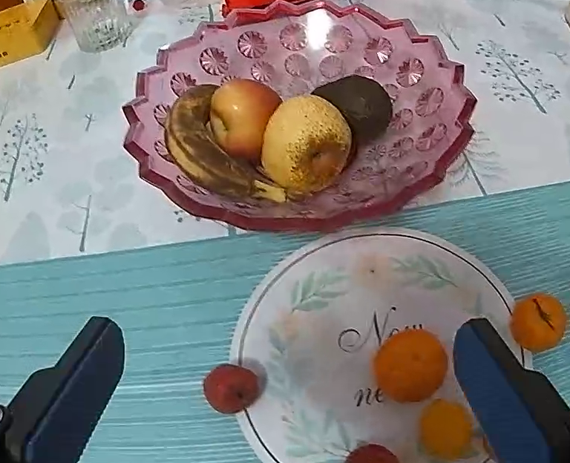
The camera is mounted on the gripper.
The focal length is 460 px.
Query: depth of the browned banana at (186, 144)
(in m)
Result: 0.314 metres
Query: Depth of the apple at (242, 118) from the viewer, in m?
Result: 0.334 metres
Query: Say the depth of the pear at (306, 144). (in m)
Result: 0.308 metres
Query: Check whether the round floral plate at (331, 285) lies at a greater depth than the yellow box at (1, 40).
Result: no
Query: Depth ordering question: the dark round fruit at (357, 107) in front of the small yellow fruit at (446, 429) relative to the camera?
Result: no
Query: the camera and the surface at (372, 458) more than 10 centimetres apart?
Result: yes
